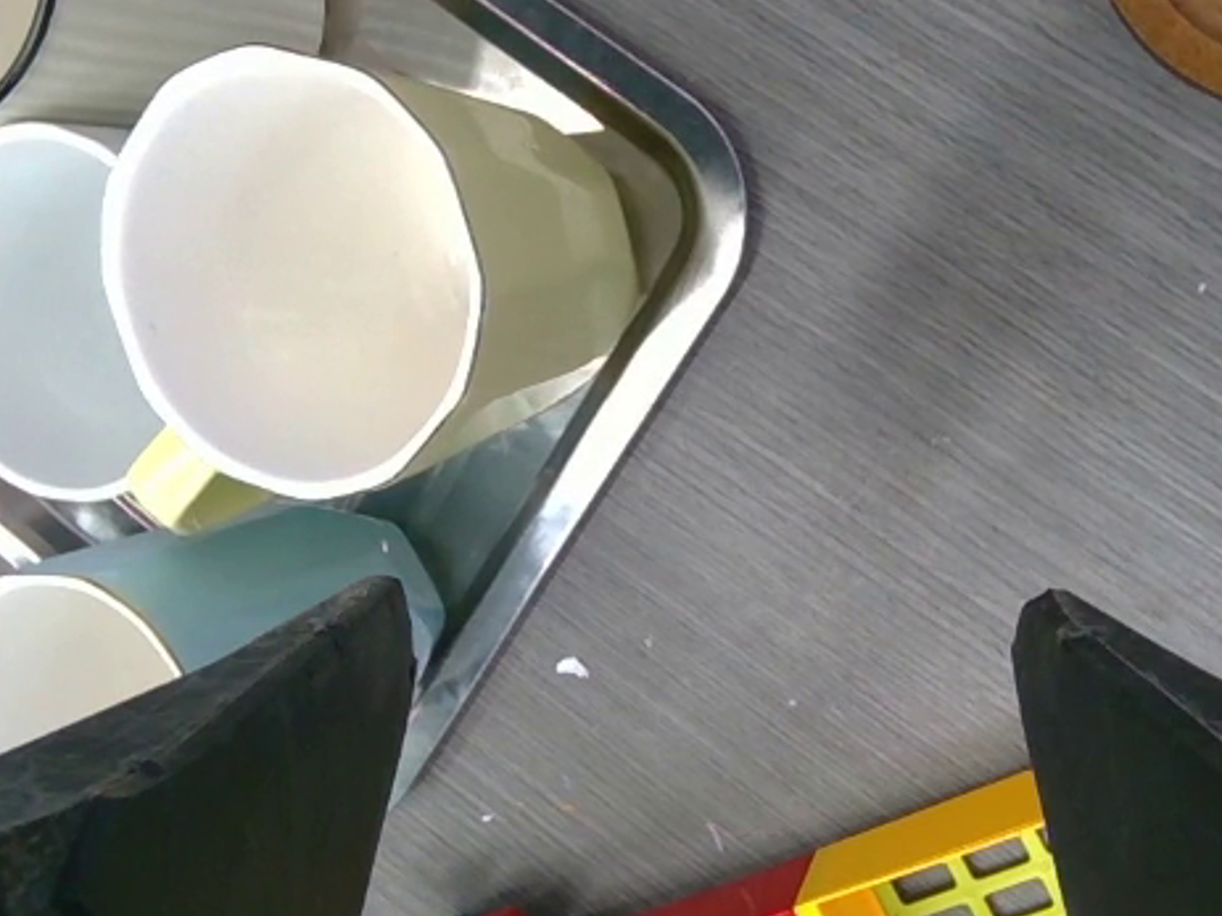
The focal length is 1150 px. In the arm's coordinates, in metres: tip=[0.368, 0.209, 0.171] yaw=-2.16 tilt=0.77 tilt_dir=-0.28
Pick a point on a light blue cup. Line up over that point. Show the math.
Light blue cup: at (120, 616)
Where the gripper would land: (894, 455)
Offset right in the image: about -0.153 m
Offset up in the image: about -0.027 m
Image right, in the arm's axes = (cos(yaw), sin(yaw)) = (cos(-2.16), sin(-2.16)) = (-0.556, -0.831)
Image up, in the arm's axes = (-sin(yaw), cos(yaw)) = (0.831, -0.556)
Move = offset right * image right + offset up * image up = -0.153 * (-0.556, -0.831) + (-0.027) * (0.831, -0.556) = (0.063, 0.142) m
Target = tip + move = (0.368, 0.209) + (0.063, 0.142) = (0.431, 0.351) m
Length of the move = sqrt(0.063^2 + 0.142^2) = 0.155 m
Lined up before the move (within 0.02 m)? 0.155 >= 0.02, so no
